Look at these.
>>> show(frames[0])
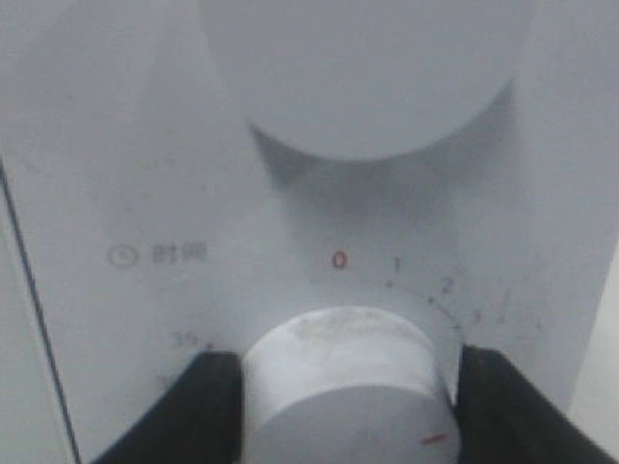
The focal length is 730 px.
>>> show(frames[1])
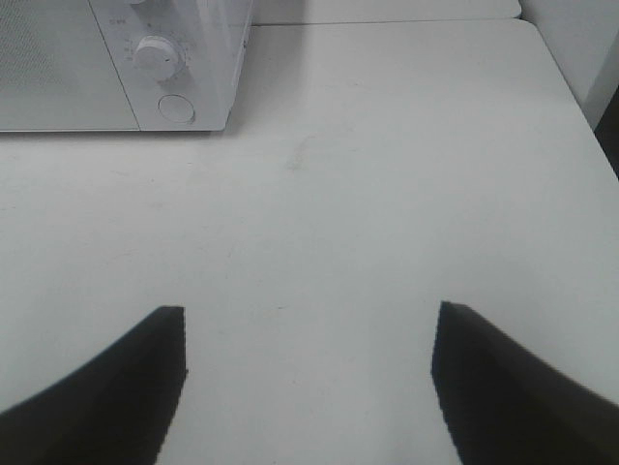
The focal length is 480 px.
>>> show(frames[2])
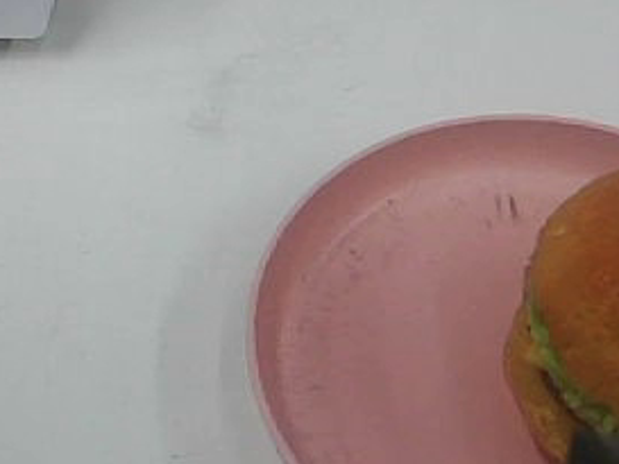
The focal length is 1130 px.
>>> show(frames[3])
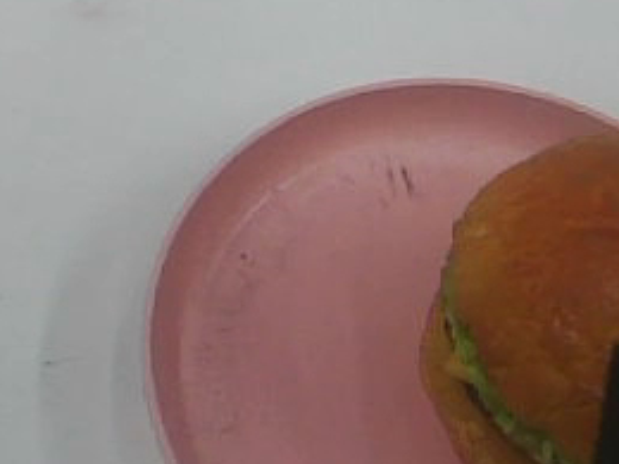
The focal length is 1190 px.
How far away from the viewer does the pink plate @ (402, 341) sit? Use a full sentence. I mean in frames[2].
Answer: By my estimate, the pink plate @ (402, 341) is 0.43 m from the camera.
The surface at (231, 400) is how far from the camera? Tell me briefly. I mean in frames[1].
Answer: The depth at the surface at (231, 400) is 0.35 m.
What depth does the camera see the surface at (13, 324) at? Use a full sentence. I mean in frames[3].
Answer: Looking through the camera, the surface at (13, 324) is about 0.40 m away.
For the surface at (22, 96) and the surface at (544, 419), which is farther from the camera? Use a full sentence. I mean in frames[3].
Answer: Of the surface at (22, 96) and the surface at (544, 419), the more distant from the viewpoint is the surface at (22, 96).
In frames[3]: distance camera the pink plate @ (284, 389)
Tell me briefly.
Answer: The pink plate @ (284, 389) sits 0.39 m from the camera.
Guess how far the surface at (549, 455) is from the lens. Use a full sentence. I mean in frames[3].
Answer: From the lens, the surface at (549, 455) is about 0.33 m away.
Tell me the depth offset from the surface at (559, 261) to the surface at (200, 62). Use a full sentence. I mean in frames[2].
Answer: Subtracting the depth of the surface at (559, 261) from that of the surface at (200, 62) gives 0.18 m.
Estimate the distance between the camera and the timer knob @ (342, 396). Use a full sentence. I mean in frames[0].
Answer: Measured from the camera, the timer knob @ (342, 396) is 0.11 m away.
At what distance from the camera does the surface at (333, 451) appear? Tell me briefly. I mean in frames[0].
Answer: The depth of the surface at (333, 451) is 0.12 m.
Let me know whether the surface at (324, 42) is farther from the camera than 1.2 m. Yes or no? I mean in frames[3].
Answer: No.
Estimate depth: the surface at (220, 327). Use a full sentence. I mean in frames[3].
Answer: Looking through the camera, the surface at (220, 327) is about 0.40 m away.
